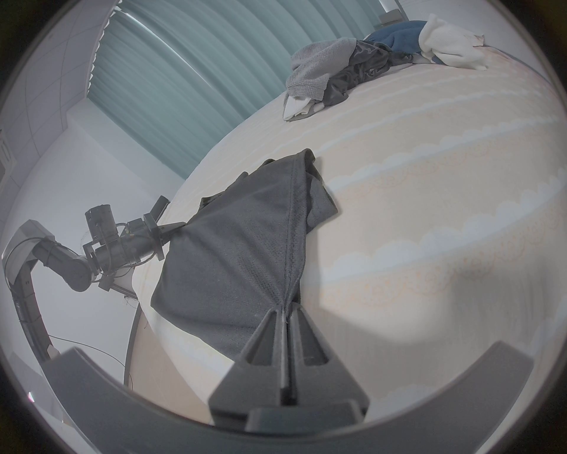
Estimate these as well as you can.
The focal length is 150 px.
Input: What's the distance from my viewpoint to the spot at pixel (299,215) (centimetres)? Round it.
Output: approx. 12 centimetres
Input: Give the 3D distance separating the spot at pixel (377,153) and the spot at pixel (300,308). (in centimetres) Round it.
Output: approx. 14 centimetres
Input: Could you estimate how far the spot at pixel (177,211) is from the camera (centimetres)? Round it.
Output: approx. 60 centimetres
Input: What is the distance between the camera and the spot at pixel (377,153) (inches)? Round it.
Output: approx. 5 inches
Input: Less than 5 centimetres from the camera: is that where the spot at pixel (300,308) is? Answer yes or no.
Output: no
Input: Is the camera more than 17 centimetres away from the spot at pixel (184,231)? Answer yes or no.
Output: yes
